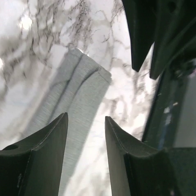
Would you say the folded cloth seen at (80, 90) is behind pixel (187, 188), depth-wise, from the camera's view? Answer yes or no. Yes.
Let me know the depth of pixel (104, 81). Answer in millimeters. 321 mm.
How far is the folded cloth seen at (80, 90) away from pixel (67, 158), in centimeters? 11.7 cm.
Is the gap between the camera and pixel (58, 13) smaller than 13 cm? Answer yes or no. No.
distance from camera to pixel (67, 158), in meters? 0.260 m.
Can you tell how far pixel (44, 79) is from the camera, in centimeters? 24.7 cm.
